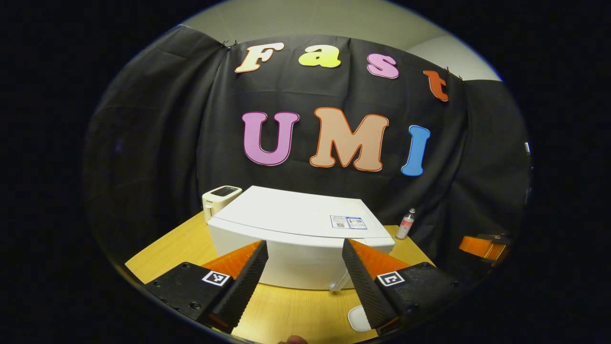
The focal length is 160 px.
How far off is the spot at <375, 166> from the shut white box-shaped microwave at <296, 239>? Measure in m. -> ~0.546 m
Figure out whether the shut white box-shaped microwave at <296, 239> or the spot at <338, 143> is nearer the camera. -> The shut white box-shaped microwave at <296, 239>
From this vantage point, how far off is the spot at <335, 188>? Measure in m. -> ~0.693 m
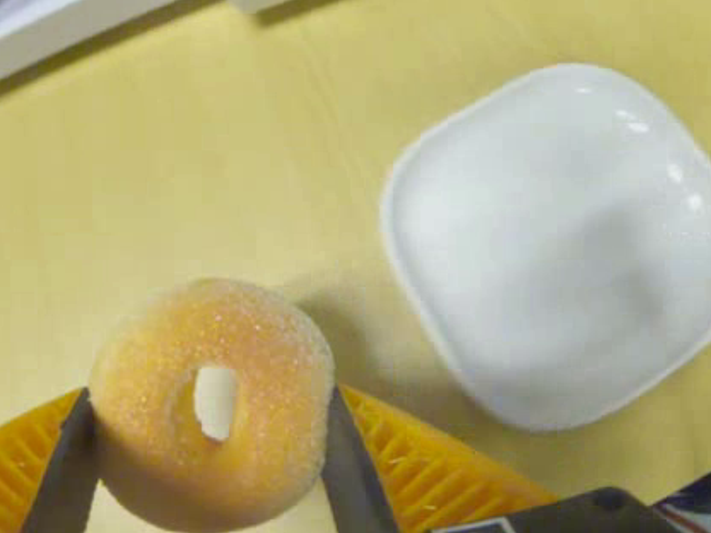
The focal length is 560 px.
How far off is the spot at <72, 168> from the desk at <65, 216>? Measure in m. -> ~0.030 m
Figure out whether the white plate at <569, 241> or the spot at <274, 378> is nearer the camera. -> The spot at <274, 378>
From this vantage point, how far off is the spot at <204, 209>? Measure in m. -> ~0.236 m
